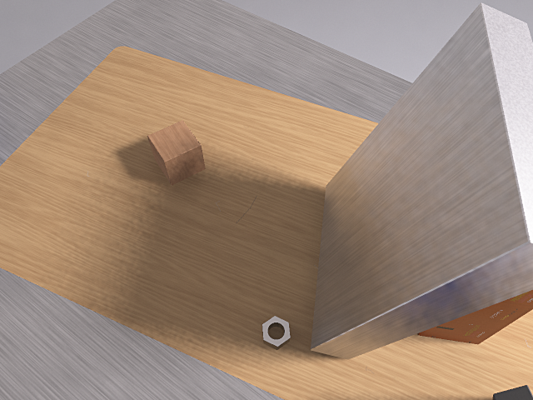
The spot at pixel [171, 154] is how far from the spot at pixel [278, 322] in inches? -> About 6.5 in.
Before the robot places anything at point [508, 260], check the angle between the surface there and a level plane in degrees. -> About 90 deg.
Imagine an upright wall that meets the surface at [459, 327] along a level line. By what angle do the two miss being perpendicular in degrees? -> About 90 deg.
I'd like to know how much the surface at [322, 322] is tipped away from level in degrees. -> About 72 deg.
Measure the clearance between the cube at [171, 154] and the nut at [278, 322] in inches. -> About 6.1 in.
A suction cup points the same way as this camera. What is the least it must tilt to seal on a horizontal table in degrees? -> About 33 deg.
